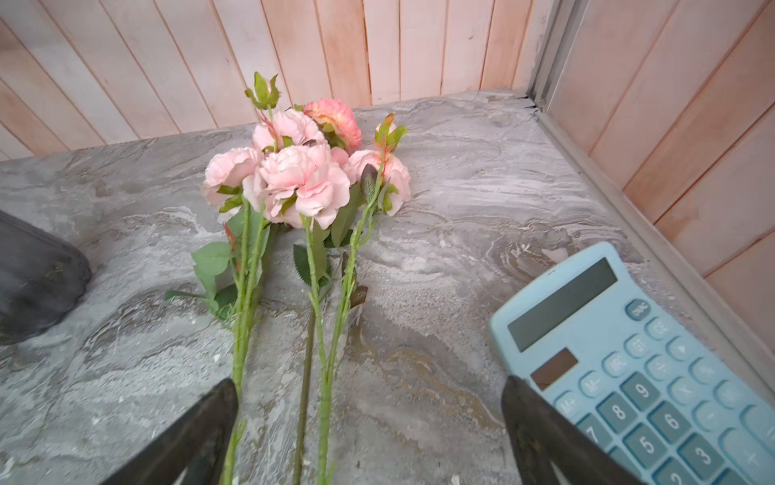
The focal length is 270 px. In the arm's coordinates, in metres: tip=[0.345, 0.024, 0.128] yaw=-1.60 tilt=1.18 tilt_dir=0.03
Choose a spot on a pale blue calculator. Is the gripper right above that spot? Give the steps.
Pale blue calculator: at (587, 339)
Going straight down, the gripper lands at: (396, 440)
Offset right in the picture: about 0.135 m
Offset up in the picture: about 0.050 m
Picture right, in the arm's axes = (cos(yaw), sin(yaw)) = (cos(-1.60), sin(-1.60)) = (-0.029, -1.000)
Picture up, in the arm's axes = (-sin(yaw), cos(yaw)) = (1.000, -0.029)
Move = offset right * picture right + offset up * picture up = 0.135 * (-0.029, -1.000) + 0.050 * (1.000, -0.029) = (0.046, -0.136) m
Target = tip + move = (0.345, 0.024) + (0.046, -0.136) = (0.391, -0.112) m
Length of the move = sqrt(0.046^2 + (-0.136)^2) = 0.144 m
Lined up (within 0.02 m)? 0.144 >= 0.02, so no
